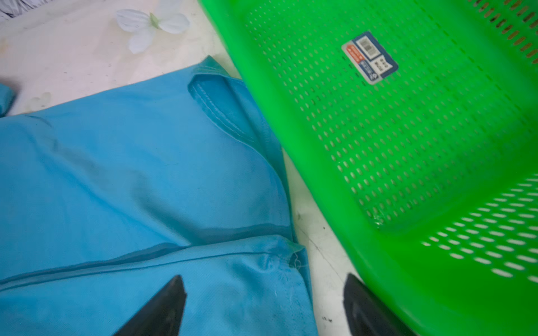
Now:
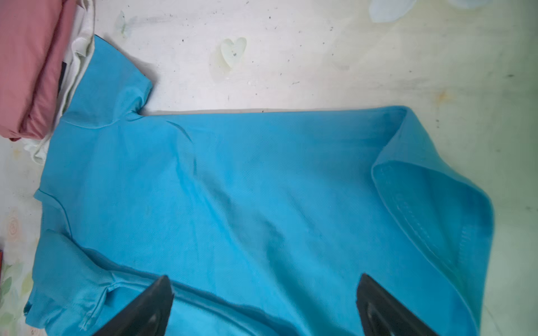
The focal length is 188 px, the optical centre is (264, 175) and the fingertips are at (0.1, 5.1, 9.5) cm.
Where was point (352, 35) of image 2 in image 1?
[124, 65]
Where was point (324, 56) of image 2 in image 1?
[110, 83]
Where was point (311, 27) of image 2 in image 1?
[96, 69]
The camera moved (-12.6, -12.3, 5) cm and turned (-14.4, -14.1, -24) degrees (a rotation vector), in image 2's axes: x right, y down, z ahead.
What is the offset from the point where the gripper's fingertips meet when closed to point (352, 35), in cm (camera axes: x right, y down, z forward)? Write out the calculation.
Same point in image 1: (124, 65)
Lens distortion: small
Corrected for the turn = (124, 65) rotated by (14.4, 14.1, 24) degrees = (231, -38)
Disparity in x = 231 - 352 = -121 px
Pixels from centre = 231 - 264 = -33 px
Depth = (focal length × move right - pixels from centre × move ahead) / disparity = (188 × (-12.6) - (-33) × 5) / (-121) = (-2368.8 - (-165)) / (-121) = -2203.8 / (-121) = 18.2 cm
Right of the camera ≈ 8.6 cm
Down from the camera ≈ -12.7 cm
From the fingertips = (right, down, depth) - fingertips = (8.6, -12.7, 18.2) - (0.1, 5.1, 9.5) = (8.5, -17.8, 8.7) cm
Between the fingers? no
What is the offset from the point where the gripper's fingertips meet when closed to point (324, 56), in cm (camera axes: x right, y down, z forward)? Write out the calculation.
Same point in image 1: (110, 83)
Lens distortion: small
Corrected for the turn = (110, 83) rotated by (14.4, 14.1, 24) degrees = (213, -18)
Disparity in x = 213 - 324 = -111 px
Pixels from centre = 213 - 264 = -51 px
Depth = (focal length × move right - pixels from centre × move ahead) / disparity = (188 × (-12.6) - (-51) × 5) / (-111) = (-2368.8 - (-255)) / (-111) = -2113.8 / (-111) = 19.0 cm
Right of the camera ≈ 6.2 cm
Down from the camera ≈ -11.2 cm
From the fingertips = (right, down, depth) - fingertips = (6.2, -11.2, 19.0) - (0.1, 5.1, 9.5) = (6.1, -16.3, 9.5) cm
Between the fingers? no
